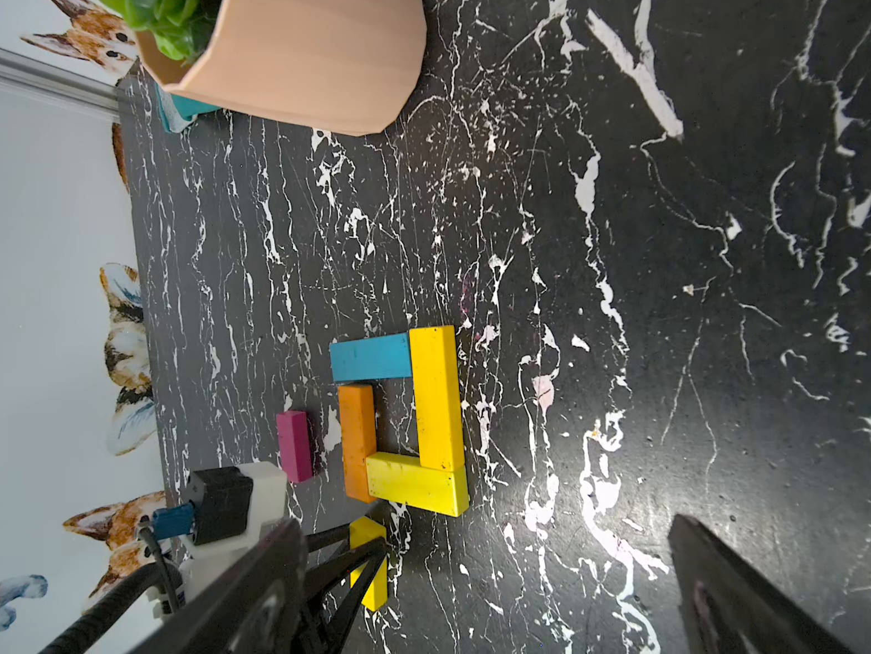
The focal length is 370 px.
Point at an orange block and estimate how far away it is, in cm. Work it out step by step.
Pixel: (356, 395)
Endpoints: (355, 384), (362, 500)
Size in pixels = √((362 - 355)² + (500 - 384)²) = 116 px
True size ≈ 8.8 cm
Distance = focal length · true size / size in pixels = 370 · 8.8 / 116 = 28.1 cm
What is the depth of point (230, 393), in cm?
44.9
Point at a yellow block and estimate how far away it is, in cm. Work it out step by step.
Pixel: (415, 485)
Endpoints: (412, 505), (421, 465)
Size in pixels = √((421 - 412)² + (505 - 465)²) = 41 px
True size ≈ 3.0 cm
Distance = focal length · true size / size in pixels = 370 · 3.0 / 41 = 27.1 cm
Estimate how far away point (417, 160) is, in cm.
26.5
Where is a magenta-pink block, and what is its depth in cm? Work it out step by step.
Pixel: (293, 432)
Endpoints: (291, 410), (298, 482)
Size in pixels = √((298 - 291)² + (482 - 410)²) = 72 px
True size ≈ 6.4 cm
Distance = focal length · true size / size in pixels = 370 · 6.4 / 72 = 32.9 cm
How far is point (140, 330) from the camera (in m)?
0.646
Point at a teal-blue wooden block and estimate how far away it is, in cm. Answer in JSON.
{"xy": [371, 357], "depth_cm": 28.4}
